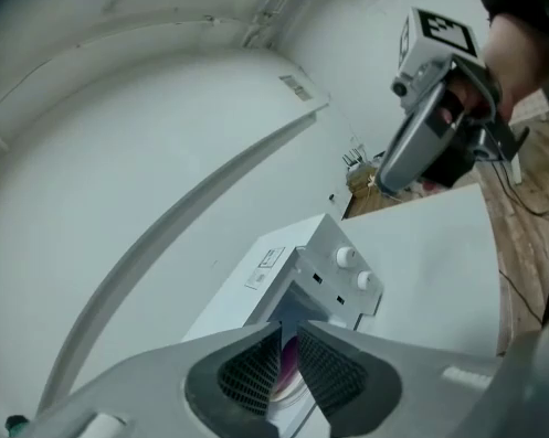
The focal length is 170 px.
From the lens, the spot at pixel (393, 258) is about 37 cm away.
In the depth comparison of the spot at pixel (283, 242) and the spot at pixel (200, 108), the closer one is the spot at pixel (283, 242).
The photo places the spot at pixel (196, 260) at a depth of 117 cm.
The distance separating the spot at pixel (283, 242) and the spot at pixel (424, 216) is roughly 43 cm.
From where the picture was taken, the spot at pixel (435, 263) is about 27 cm away.
